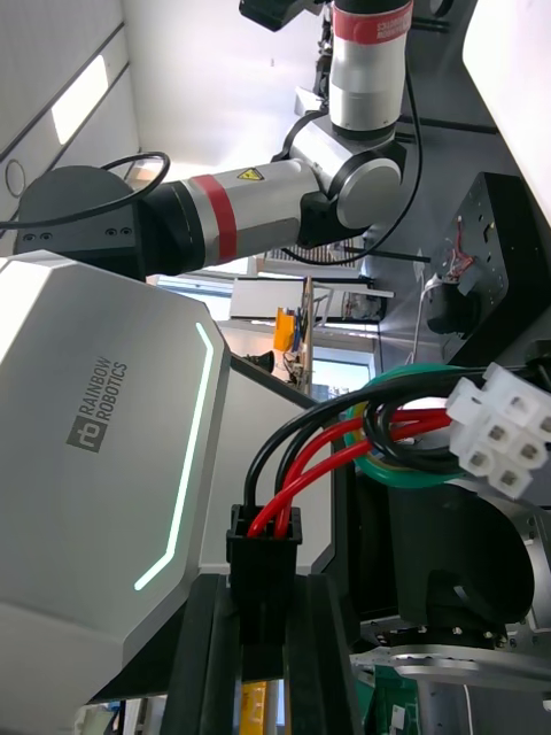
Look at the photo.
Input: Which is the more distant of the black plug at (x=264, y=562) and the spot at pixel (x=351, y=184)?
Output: the spot at pixel (x=351, y=184)
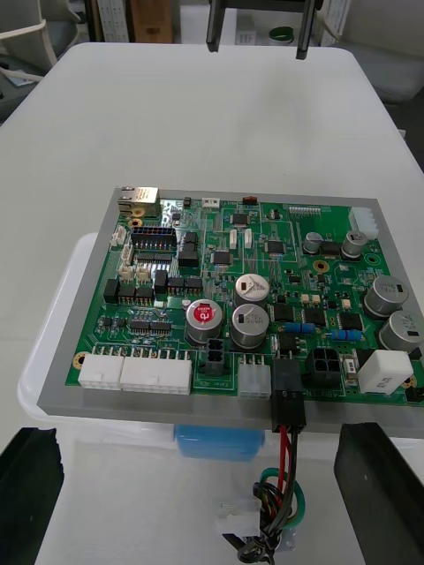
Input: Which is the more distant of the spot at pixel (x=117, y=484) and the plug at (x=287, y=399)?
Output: the spot at pixel (x=117, y=484)
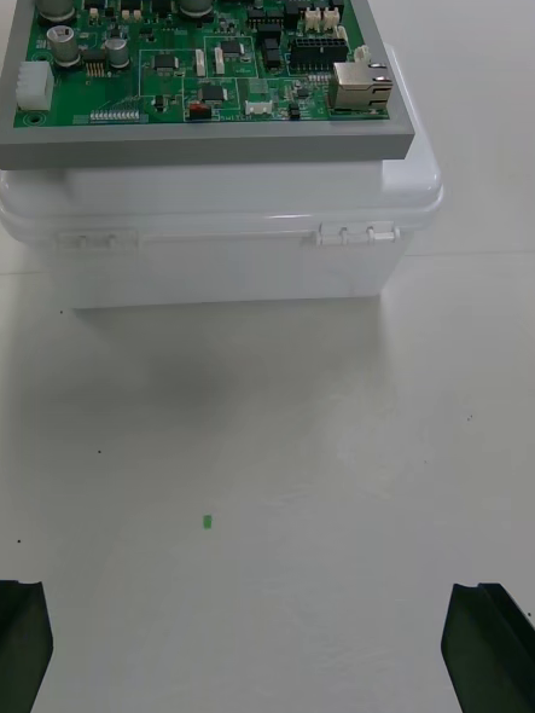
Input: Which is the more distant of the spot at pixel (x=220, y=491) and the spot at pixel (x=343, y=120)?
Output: the spot at pixel (x=220, y=491)
